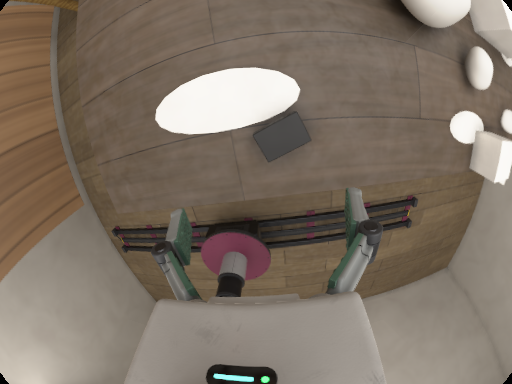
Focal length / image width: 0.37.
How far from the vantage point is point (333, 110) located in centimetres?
32.3

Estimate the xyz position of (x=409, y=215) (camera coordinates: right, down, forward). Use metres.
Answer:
(1.358, 0.208, 1.275)

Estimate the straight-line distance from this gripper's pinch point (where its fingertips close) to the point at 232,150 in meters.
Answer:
0.243

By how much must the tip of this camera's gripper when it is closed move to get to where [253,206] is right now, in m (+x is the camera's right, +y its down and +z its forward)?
(-0.024, 0.084, 1.145)

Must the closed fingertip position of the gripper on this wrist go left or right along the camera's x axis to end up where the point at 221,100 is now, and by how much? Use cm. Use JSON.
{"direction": "left", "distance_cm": 7.2}

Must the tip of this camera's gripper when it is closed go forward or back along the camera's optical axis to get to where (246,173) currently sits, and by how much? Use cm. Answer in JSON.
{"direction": "forward", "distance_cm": 23.6}

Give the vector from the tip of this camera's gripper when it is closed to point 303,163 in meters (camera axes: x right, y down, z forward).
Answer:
(0.091, -0.074, 0.219)

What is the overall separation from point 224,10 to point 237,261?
1148 mm

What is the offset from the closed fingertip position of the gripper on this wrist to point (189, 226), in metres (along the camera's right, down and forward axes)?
(-0.068, 0.016, 0.005)

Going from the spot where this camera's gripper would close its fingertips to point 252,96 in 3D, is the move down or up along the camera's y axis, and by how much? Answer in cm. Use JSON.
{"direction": "up", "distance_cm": 19.2}

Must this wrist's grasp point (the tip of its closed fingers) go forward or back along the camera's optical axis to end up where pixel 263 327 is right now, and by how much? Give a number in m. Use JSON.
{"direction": "back", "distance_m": 0.111}

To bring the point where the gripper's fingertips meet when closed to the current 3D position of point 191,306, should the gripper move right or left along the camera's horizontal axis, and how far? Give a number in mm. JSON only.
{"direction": "left", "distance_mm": 30}

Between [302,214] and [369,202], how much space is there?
1.739ft

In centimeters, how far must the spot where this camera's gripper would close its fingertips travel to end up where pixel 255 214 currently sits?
118.2

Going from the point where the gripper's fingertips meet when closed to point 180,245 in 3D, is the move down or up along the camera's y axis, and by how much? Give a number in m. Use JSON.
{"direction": "down", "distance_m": 0.021}

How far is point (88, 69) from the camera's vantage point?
10.89 inches

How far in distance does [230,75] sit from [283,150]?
0.174 m

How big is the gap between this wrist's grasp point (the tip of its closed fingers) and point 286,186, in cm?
25.2

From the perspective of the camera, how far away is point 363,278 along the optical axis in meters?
1.646

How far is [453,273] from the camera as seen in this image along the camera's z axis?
4.861 feet
